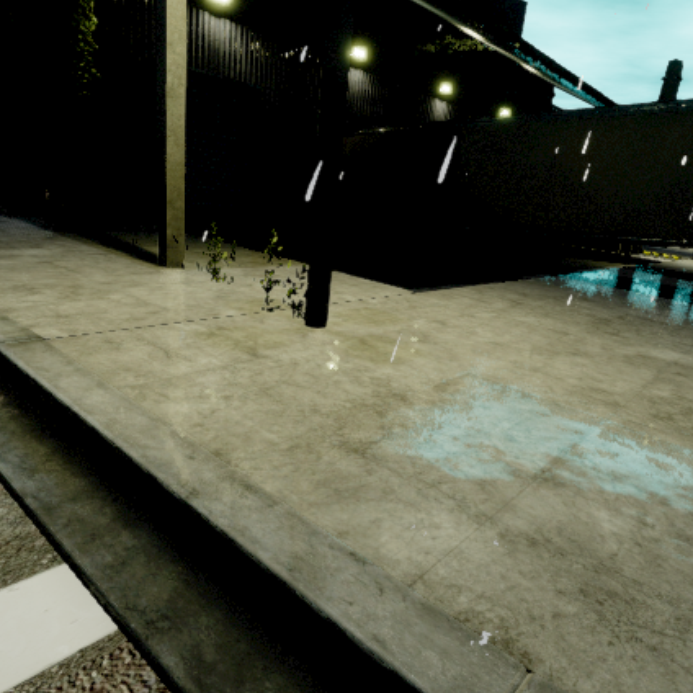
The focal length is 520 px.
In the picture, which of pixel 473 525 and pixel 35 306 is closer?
pixel 473 525

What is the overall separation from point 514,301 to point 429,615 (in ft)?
22.6

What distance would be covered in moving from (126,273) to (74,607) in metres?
5.61

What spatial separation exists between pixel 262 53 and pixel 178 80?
8.55 metres

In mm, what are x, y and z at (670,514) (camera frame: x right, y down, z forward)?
(1773, 914, 2677)

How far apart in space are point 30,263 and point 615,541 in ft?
24.4

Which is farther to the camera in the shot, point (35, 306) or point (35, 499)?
point (35, 306)

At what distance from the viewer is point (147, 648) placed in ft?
6.71

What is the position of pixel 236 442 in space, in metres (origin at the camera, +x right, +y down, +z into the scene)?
(-0.62, 0.55, 3.13)

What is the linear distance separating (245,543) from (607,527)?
5.76ft

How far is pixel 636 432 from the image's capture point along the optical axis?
12.0ft

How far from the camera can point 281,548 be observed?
7.36ft

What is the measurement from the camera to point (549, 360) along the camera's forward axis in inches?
206

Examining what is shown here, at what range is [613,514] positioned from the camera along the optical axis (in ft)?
8.69

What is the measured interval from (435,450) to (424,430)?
27cm

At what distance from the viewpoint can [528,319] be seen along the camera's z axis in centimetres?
699

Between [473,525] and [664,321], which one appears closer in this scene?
[473,525]

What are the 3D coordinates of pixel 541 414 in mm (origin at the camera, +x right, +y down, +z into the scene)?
(1503, 518, 3855)

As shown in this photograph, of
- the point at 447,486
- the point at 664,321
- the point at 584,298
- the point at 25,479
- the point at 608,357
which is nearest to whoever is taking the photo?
the point at 447,486

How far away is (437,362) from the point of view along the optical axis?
4.85 metres

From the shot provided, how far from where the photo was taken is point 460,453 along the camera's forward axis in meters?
3.18

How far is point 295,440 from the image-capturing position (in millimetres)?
3196

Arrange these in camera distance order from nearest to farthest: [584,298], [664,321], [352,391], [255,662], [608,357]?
[255,662] < [352,391] < [608,357] < [664,321] < [584,298]
